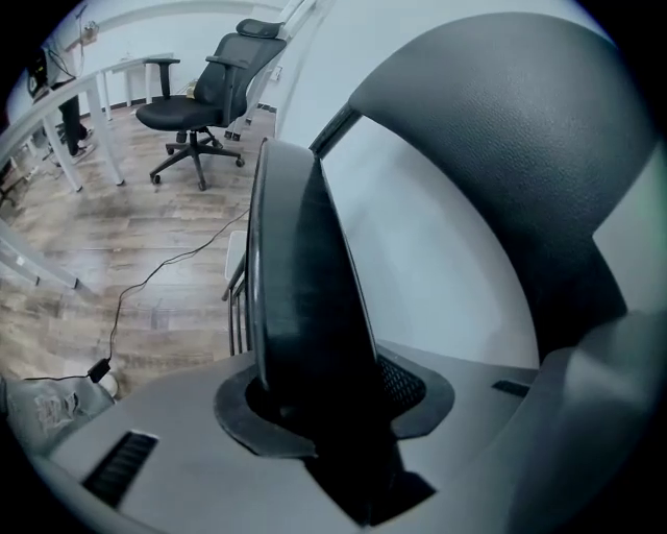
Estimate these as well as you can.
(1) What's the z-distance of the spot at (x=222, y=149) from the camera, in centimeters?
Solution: around 82.1 centimeters
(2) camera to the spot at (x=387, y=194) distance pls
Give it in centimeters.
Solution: around 15.7 centimeters
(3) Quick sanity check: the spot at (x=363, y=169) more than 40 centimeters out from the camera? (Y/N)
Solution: N
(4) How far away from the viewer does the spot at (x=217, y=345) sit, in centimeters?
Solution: around 55.5 centimeters
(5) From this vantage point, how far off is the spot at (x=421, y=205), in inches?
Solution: around 4.9 inches
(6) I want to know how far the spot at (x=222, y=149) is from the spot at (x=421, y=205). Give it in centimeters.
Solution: around 133.9 centimeters
